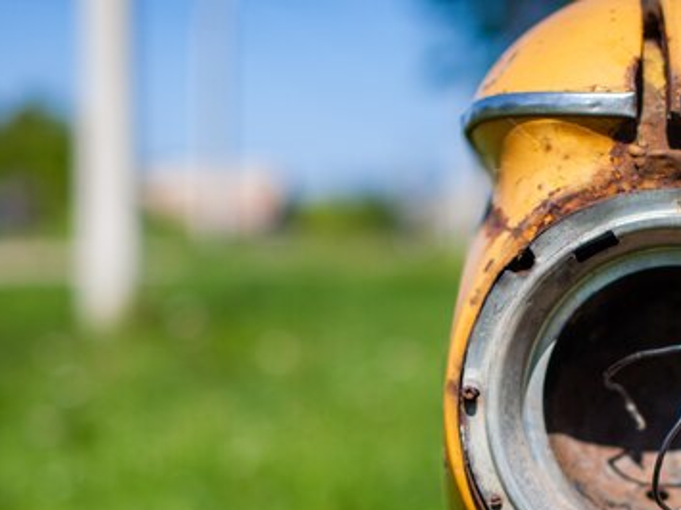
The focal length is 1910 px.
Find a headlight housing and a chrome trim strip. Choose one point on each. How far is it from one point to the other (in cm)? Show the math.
Headlight housing: at (639, 378), depth ≈ 94.9 cm
Chrome trim strip: at (549, 106), depth ≈ 90.5 cm
Difference across the image ≈ 13.6 cm
Depth difference = 94.9 - 90.5 = 4.4 cm
Total distance = √(difference across the image² + depth difference²) = √(13.6² + 4.4²) = 14.3 cm
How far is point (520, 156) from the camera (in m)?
0.924
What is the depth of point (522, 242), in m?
0.900
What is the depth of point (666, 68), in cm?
89.8
